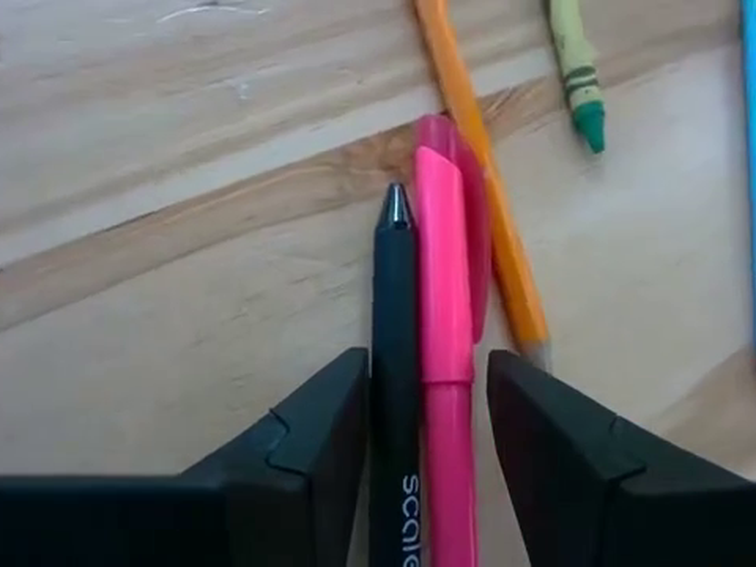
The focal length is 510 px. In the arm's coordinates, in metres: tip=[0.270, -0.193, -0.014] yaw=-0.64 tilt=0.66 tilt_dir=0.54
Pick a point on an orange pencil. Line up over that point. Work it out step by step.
Orange pencil: pixel (504, 240)
Spot straight below the gripper: (431, 376)
Offset right in the picture ≈ 0.011 m
Offset up in the picture ≈ 0.026 m
Picture right, in the arm's axes = (cos(yaw), sin(yaw)) = (cos(-0.64), sin(-0.64)) = (0.802, -0.597)
Picture up, in the arm's axes = (-sin(yaw), cos(yaw)) = (0.597, 0.802)
Move = offset right × picture right + offset up × picture up = 0.011 × (0.802, -0.597) + 0.026 × (0.597, 0.802) = (0.024, 0.014) m
Goal = tip + move = (0.270, -0.193) + (0.024, 0.014) = (0.294, -0.179) m
Length of the move = √(0.024² + 0.014²) = 0.028 m
Already lined up (within 0.02 m)? 0.028 ≥ 0.02, so no
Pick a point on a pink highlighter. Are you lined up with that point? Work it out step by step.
Pink highlighter: pixel (448, 331)
Spot straight below the gripper: (431, 376)
Offset right in the picture ≈ -0.003 m
Offset up in the picture ≈ 0.006 m
Picture right, in the arm's axes = (cos(yaw), sin(yaw)) = (cos(-0.64), sin(-0.64)) = (0.802, -0.597)
Picture up, in the arm's axes = (-sin(yaw), cos(yaw)) = (0.597, 0.802)
Move = offset right × picture right + offset up × picture up = -0.003 × (0.802, -0.597) + 0.006 × (0.597, 0.802) = (0.001, 0.007) m
Goal = tip + move = (0.270, -0.193) + (0.001, 0.007) = (0.271, -0.186) m
Length of the move = √(0.001² + 0.007²) = 0.007 m
Lined up (within 0.02 m)? 0.007 < 0.02, so yes
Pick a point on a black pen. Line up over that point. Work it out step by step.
Black pen: pixel (392, 378)
Spot straight below the gripper: (431, 376)
Offset right in the picture ≈ -0.013 m
Offset up in the picture ≈ -0.002 m
Picture right, in the arm's axes = (cos(yaw), sin(yaw)) = (cos(-0.64), sin(-0.64)) = (0.802, -0.597)
Picture up, in the arm's axes = (-sin(yaw), cos(yaw)) = (0.597, 0.802)
Move = offset right × picture right + offset up × picture up = -0.013 × (0.802, -0.597) + (-0.002) × (0.597, 0.802) = (-0.012, 0.006) m
Goal = tip + move = (0.270, -0.193) + (-0.012, 0.006) = (0.258, -0.187) m
Length of the move = √((-0.012)² + 0.006²) = 0.013 m
Already lined up (within 0.02 m)? 0.013 < 0.02, so yes
